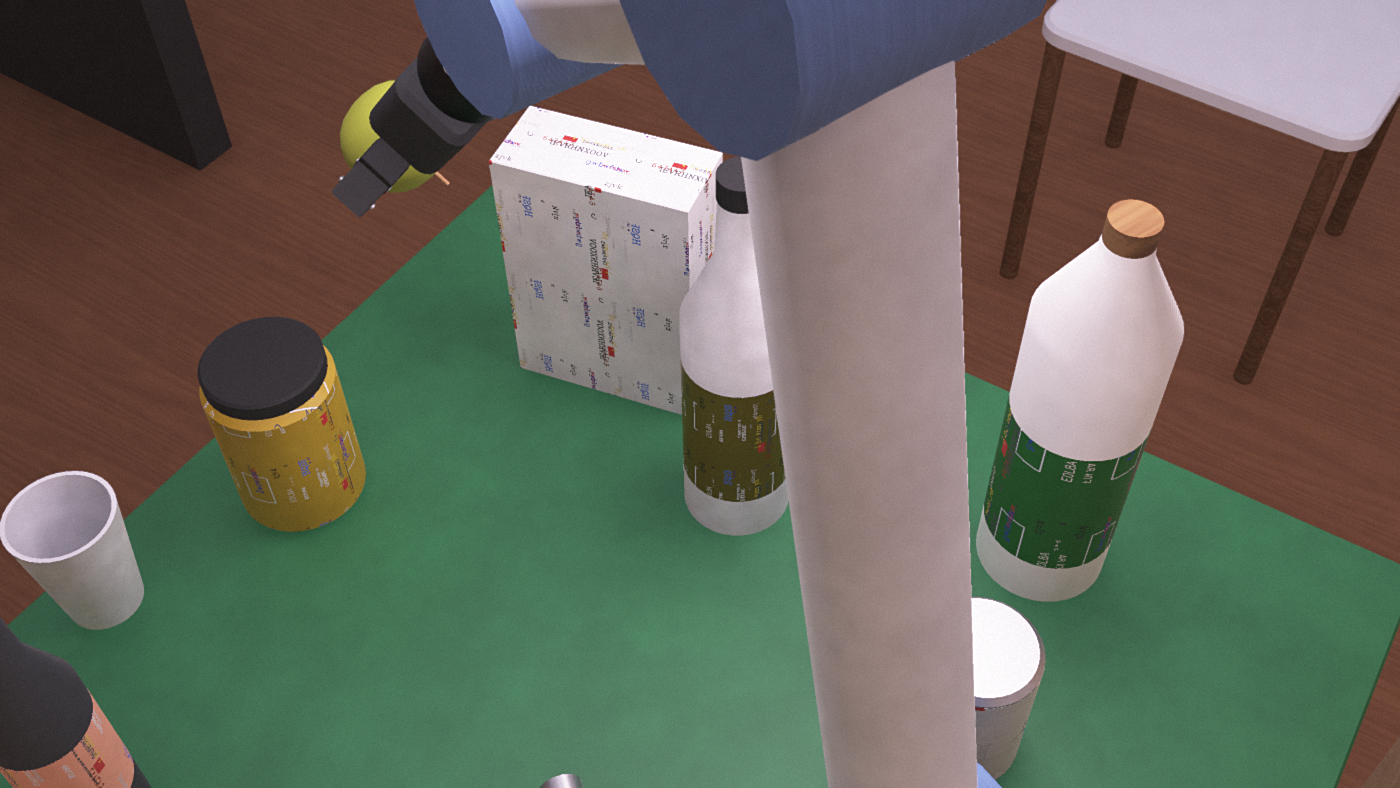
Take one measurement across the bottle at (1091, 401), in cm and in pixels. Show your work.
Physical span ≈ 8.5 cm
Edge pixels: (1014, 376), (1153, 422)
Apparent span = √((1153 − 1014)² + (422 − 376)²) = 146 px
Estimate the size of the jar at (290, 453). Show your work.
Physical span ≈ 15.4 cm
Edge pixels: (247, 321), (315, 527)
Apparent span = √((315 − 247)² + (527 − 321)²) = 217 px
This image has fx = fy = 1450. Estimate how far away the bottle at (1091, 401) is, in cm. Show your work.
Distance from the camera = focal length × physical span ÷ apparent span = 1450 × 8.5 ÷ 146 = 84.4 cm
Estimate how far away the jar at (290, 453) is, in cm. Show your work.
Distance from the camera = focal length × physical span ÷ apparent span = 1450 × 15.4 ÷ 217 = 102.9 cm
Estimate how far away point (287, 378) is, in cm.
94.6
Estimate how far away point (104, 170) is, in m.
2.442
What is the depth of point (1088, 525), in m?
0.925
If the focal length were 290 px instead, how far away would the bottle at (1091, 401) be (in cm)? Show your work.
Distance from the camera = focal length × physical span ÷ apparent span = 290 × 8.5 ÷ 146 = 16.9 cm
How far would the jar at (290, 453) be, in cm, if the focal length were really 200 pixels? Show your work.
Distance from the camera = focal length × physical span ÷ apparent span = 200 × 15.4 ÷ 217 = 14.2 cm
